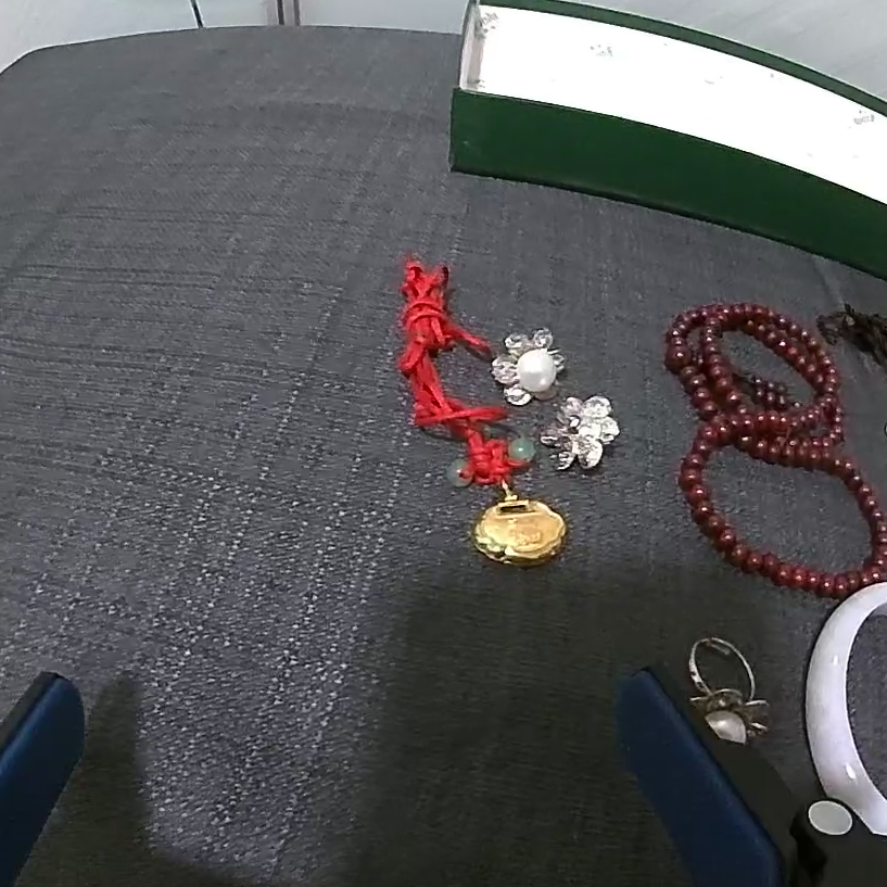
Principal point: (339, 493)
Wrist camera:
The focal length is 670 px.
Query: In the camera's frame, with x forward, y right, z up, what is the (x, y, z) position of the small gold charm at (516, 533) in cm?
Result: [14.4, 3.6, -0.9]
